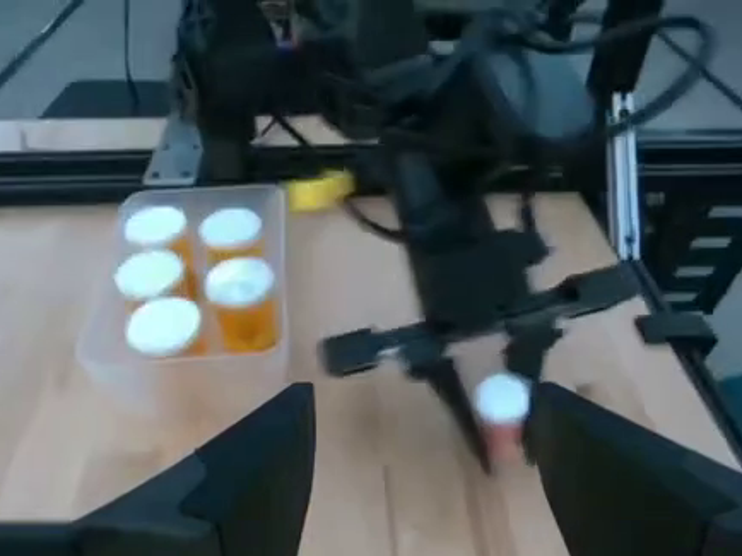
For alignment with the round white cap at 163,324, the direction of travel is left.
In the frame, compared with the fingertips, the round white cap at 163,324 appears higher.
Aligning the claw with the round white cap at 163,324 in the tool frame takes 0.14 m left and 0.07 m down.
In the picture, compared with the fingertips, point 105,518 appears lower.
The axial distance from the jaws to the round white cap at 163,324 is 0.22 m.
